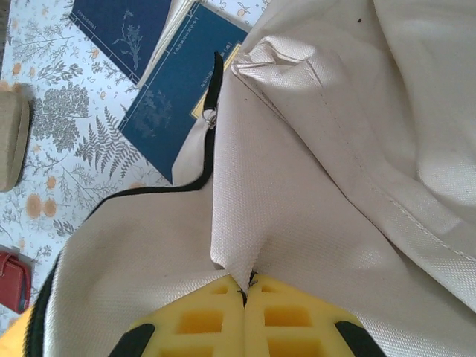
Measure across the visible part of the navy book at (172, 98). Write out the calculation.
Actual size ≈ 18.5 cm
Edge pixels: (144, 155), (216, 14)
Apparent size = sqrt((216 - 144)^2 + (155 - 14)^2) = 158 px
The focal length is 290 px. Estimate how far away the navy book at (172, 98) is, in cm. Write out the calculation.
Depth = focal length * actual size / apparent size = 290 * 18.5 / 158 = 34.0 cm
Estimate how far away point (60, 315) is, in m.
0.089
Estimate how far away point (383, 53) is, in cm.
24.8
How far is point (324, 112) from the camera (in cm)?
22.0
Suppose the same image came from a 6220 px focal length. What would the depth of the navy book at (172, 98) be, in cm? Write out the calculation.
Depth = focal length * actual size / apparent size = 6220 * 18.5 / 158 = 728.3 cm
